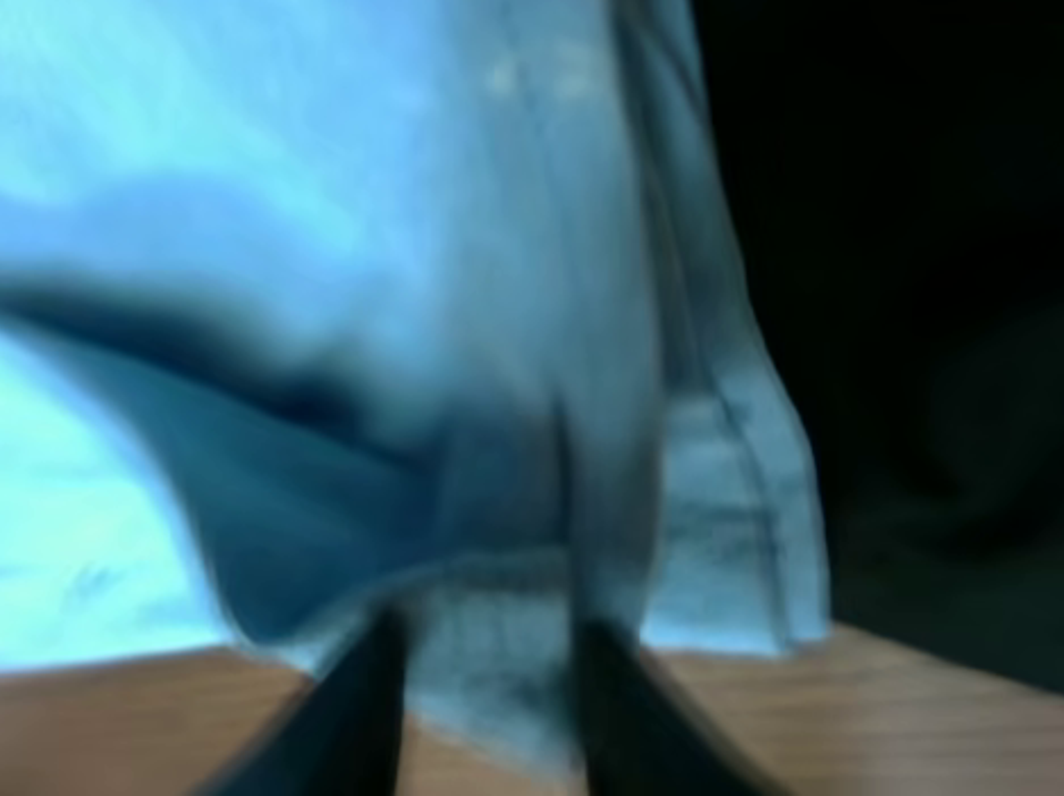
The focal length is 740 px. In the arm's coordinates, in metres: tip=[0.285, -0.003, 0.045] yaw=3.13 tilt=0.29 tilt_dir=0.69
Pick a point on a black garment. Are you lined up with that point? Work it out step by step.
Black garment: at (965, 119)
Going straight down, the gripper lands at: (541, 455)
Gap right in the image ≈ 0.048 m
Gap up in the image ≈ 0.059 m
Image right, in the arm's axes = (cos(yaw), sin(yaw)) = (cos(3.13), sin(3.13)) = (-1.000, 0.012)
Image up, in the arm's axes = (-sin(yaw), cos(yaw)) = (-0.012, -1.000)
Move = gap right * image right + gap up * image up = 0.048 * (-1.000, 0.012) + 0.059 * (-0.012, -1.000) = (-0.049, -0.058) m
Goal = tip + move = (0.285, -0.003) + (-0.049, -0.058) = (0.236, -0.061) m
Length of the move = sqrt((-0.049)^2 + (-0.058)^2) = 0.076 m
Lined up (within 0.02 m)? 0.076 >= 0.02, so no
